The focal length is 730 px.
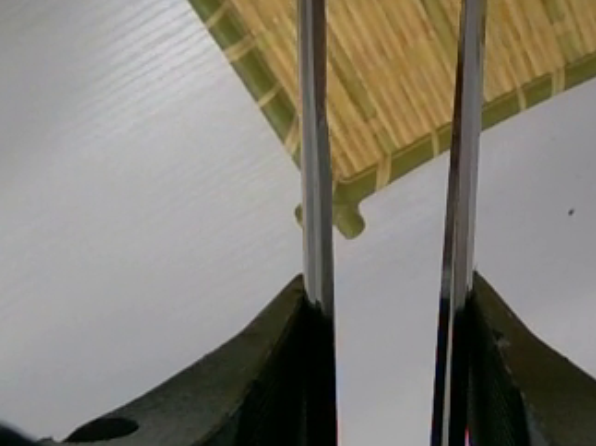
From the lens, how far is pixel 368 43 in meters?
0.23

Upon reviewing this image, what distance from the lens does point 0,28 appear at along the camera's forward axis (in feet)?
0.77

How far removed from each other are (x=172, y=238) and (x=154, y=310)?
0.128 feet

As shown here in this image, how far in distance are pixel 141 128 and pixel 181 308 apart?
0.09 meters

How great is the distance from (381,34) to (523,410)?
0.543ft

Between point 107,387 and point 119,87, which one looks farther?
point 107,387

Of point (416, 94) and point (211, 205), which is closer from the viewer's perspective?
point (416, 94)

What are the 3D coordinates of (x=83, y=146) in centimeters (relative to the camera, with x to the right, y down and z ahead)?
(-7.2, -2.7, 25.9)

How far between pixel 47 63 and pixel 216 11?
6.1cm

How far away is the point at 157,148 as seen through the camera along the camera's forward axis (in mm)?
259

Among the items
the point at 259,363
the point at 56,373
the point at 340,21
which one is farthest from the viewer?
the point at 56,373

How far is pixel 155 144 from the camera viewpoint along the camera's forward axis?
25.8 cm

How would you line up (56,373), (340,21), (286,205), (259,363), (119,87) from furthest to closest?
(56,373) > (286,205) > (119,87) > (340,21) > (259,363)

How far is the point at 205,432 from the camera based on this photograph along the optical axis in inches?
2.93

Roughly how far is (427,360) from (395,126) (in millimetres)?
132

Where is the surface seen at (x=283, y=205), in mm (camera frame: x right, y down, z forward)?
(-5, -7, 273)

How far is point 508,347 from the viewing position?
9.9 cm

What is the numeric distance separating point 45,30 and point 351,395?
203 mm

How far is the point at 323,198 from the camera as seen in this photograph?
10.17 inches

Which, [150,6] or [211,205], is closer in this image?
[150,6]

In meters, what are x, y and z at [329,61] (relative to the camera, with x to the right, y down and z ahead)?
(0.010, -0.051, 0.227)

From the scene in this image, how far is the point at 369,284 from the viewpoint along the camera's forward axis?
0.976 ft

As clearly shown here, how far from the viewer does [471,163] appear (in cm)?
25.1
